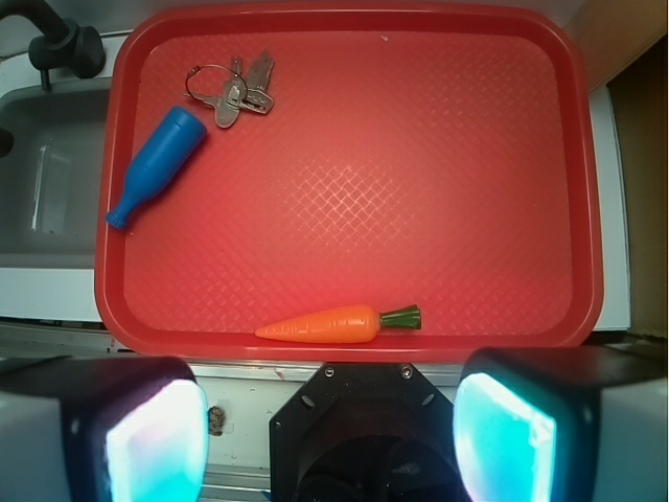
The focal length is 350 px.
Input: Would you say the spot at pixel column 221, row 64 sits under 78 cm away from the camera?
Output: yes
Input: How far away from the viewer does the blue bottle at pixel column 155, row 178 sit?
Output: 29.1 cm
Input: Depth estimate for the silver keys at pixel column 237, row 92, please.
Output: 31.5 cm
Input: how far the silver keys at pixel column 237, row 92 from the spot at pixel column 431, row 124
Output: 18.1 cm
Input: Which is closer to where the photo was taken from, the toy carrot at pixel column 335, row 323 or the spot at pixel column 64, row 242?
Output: the toy carrot at pixel column 335, row 323
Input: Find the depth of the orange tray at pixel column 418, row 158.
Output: 30.9 cm
